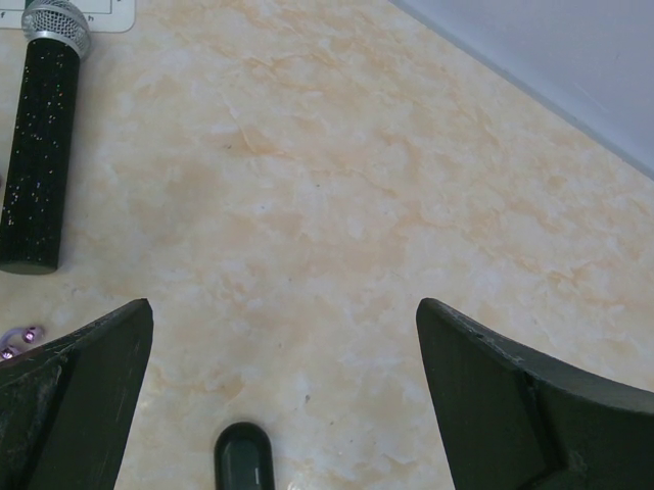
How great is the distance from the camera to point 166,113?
1.261 ft

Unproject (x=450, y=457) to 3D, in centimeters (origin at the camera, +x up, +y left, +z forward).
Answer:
(-5.8, -3.3, 12.2)

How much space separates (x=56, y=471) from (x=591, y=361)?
436 millimetres

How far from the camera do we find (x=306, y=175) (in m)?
0.397

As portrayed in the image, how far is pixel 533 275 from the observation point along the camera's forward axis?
421 mm

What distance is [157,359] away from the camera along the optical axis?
0.316 metres

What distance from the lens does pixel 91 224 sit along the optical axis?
336 mm

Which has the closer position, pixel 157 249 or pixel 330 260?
pixel 157 249

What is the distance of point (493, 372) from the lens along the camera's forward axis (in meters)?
0.096

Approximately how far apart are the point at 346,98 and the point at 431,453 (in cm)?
32.5

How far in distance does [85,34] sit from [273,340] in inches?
11.73

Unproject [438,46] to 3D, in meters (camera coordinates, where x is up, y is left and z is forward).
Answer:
(0.217, -0.121, 0.491)

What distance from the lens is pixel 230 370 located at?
327 millimetres

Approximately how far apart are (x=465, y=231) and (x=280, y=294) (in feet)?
0.605

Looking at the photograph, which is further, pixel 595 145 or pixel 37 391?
pixel 595 145

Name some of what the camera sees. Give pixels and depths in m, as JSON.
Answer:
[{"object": "microphone", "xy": [42, 153], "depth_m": 0.311}, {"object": "black charging case", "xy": [243, 457], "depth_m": 0.290}]

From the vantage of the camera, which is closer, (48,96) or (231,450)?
(231,450)

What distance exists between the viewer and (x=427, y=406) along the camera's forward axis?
355 millimetres
